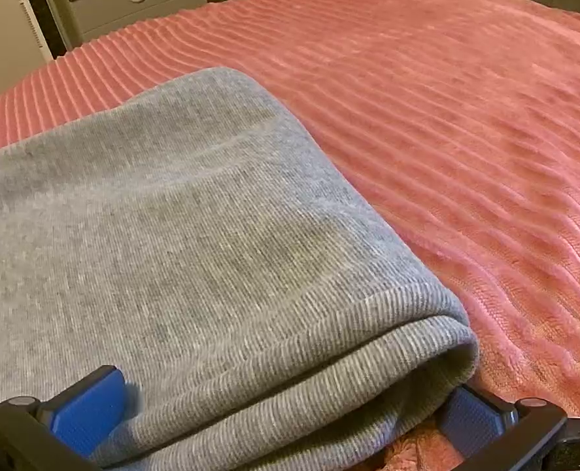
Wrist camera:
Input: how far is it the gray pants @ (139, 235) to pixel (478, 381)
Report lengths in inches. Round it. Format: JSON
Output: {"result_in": 6}
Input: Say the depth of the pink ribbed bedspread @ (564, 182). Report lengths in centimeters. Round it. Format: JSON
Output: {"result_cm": 21}
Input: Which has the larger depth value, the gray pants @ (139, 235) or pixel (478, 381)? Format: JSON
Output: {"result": "gray pants @ (139, 235)"}
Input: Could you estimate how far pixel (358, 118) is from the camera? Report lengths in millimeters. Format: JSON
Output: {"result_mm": 287}
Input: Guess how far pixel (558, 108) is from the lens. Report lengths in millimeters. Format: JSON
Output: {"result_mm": 261}
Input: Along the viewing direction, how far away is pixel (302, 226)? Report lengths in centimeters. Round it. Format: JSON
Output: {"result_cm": 17}
